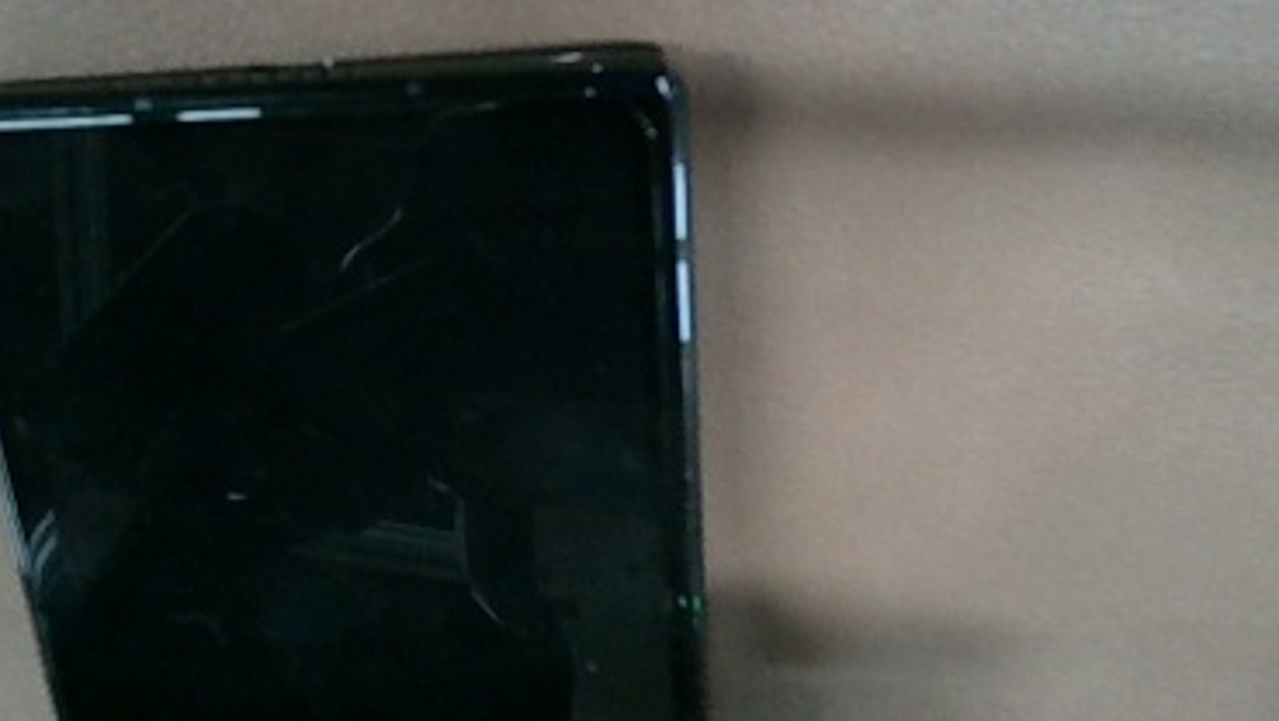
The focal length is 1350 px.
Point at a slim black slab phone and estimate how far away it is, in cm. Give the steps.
Position in the image: (341, 539)
Opposite edges: (27, 597), (702, 566)
Span in the image = √((702 - 27)² + (597 - 566)²) = 676 px
Physical span ≈ 7.1 cm
Depth = focal length · physical span / span in the image = 1350 · 7.1 / 676 = 14.2 cm
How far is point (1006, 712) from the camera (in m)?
0.15
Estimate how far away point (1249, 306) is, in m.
0.13
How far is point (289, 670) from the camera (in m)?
0.14
